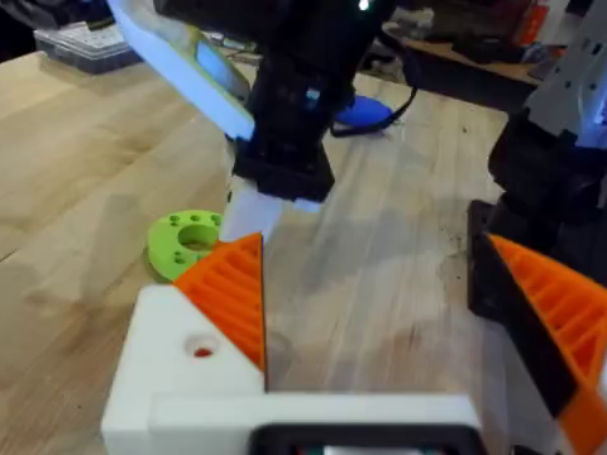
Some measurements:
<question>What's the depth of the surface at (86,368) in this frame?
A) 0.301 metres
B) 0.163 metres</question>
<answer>A</answer>
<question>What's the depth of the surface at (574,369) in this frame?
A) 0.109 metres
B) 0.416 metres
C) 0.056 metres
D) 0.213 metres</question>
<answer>A</answer>
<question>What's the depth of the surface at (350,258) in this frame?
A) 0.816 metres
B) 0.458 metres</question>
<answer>B</answer>
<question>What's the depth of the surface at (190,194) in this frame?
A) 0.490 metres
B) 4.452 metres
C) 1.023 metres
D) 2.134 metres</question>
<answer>A</answer>
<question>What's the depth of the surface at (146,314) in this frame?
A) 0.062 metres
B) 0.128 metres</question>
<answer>B</answer>
